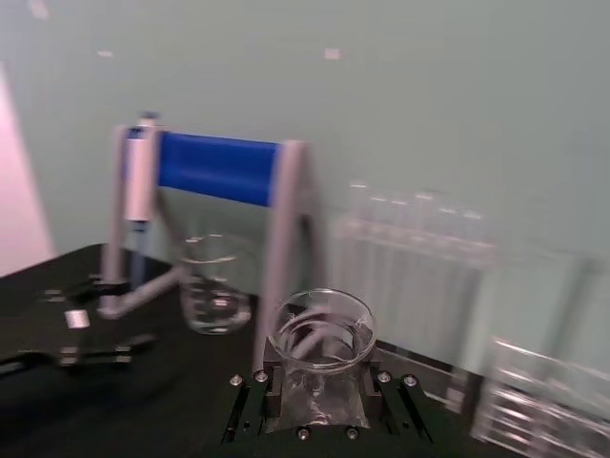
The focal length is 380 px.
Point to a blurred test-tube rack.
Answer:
(410, 254)

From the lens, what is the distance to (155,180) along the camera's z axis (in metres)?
0.483

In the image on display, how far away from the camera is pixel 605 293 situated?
355mm

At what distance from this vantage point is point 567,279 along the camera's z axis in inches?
14.52

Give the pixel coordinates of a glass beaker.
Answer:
(215, 290)

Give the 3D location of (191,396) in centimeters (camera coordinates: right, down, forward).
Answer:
(-12.5, 18.7, 41.7)

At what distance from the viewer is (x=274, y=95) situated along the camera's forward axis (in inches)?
18.86

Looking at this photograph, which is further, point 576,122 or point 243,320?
point 243,320

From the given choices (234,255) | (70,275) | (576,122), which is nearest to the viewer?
(576,122)

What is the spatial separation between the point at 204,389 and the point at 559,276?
398 mm

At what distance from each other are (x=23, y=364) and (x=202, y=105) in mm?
387

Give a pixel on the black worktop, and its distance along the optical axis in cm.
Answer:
(163, 405), 40.5 cm

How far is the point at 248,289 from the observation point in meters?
0.626

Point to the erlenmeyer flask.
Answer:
(321,335)

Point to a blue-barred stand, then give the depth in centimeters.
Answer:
[219, 167], 43.4 centimeters

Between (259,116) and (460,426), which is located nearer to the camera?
(460,426)

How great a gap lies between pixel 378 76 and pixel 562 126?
0.181 m

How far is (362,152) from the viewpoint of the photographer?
44.1cm

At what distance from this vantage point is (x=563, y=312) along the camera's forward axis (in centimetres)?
38.0

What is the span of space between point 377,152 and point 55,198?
802mm

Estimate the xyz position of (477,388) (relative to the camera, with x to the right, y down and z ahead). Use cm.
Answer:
(20.2, 18.4, 43.0)

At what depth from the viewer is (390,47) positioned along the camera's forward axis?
1.267 feet
